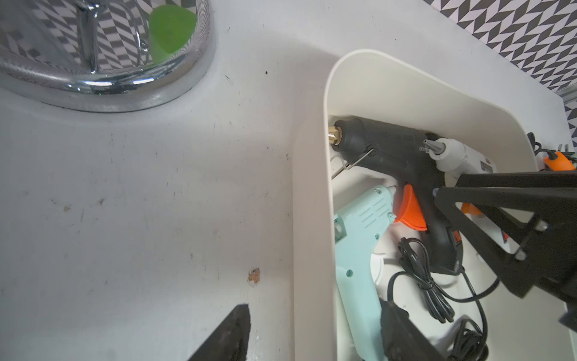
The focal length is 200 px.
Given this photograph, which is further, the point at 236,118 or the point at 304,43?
the point at 304,43

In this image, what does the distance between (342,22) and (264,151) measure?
18.7cm

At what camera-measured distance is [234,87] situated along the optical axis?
169mm

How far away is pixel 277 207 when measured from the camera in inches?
6.56

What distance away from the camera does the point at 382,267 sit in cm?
19.7

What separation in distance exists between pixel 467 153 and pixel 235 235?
227 mm

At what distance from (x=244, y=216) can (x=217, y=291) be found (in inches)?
2.02

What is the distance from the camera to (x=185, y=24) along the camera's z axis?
0.478 ft

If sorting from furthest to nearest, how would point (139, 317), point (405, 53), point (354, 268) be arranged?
point (405, 53), point (354, 268), point (139, 317)

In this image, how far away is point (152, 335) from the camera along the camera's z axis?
12.2 cm

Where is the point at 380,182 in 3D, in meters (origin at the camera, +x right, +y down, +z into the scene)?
(0.084, -0.009, 0.216)

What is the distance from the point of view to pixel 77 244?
0.116 metres

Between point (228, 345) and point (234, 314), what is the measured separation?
13mm

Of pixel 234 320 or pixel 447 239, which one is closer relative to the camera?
pixel 234 320

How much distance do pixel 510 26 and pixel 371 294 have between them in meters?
0.553

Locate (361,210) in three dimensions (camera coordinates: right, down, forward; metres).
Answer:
(0.051, 0.016, 0.170)

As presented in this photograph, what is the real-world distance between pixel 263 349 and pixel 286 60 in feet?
0.756

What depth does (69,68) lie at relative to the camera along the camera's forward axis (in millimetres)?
117

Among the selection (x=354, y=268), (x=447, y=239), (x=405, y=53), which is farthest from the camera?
(x=405, y=53)

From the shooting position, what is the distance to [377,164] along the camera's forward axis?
0.646ft

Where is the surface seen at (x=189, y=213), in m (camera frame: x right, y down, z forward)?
(-0.079, 0.015, 0.140)

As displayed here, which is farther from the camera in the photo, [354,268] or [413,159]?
[413,159]

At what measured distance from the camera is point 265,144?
0.171 meters
